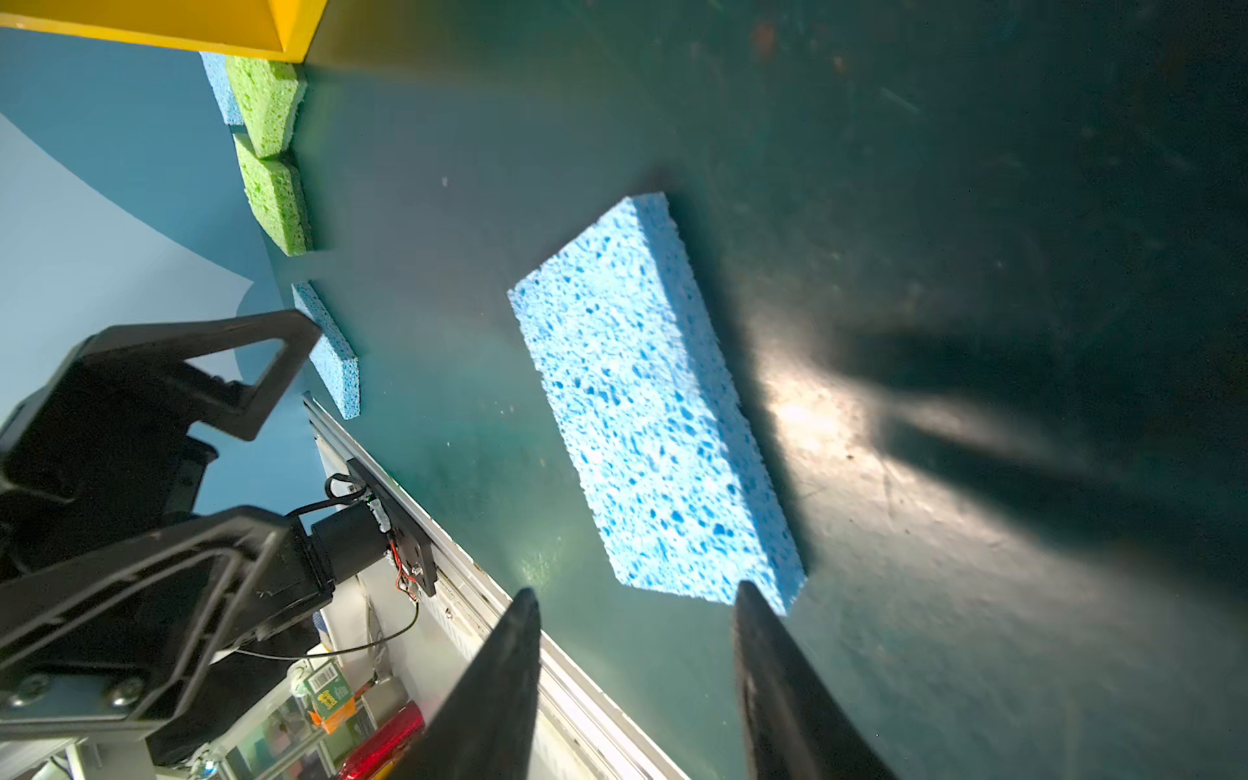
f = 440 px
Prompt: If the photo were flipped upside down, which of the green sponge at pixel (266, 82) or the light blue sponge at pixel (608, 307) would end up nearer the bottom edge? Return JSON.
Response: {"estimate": "the green sponge"}

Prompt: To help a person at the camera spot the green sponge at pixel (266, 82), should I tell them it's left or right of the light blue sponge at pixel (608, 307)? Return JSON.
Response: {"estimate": "left"}

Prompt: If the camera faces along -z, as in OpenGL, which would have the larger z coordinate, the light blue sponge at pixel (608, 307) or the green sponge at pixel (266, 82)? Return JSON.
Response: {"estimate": "the light blue sponge"}

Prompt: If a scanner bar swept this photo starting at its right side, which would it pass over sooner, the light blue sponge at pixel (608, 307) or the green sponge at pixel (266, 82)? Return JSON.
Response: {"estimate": "the light blue sponge"}

